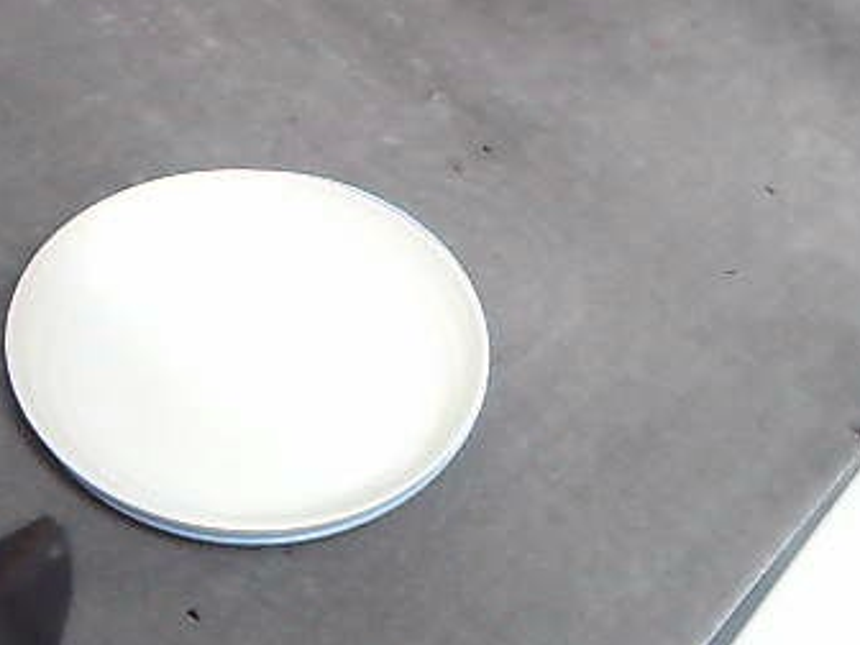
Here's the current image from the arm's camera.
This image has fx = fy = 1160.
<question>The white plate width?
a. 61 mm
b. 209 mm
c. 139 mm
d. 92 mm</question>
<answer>b. 209 mm</answer>
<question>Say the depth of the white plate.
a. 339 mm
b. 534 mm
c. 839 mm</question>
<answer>b. 534 mm</answer>
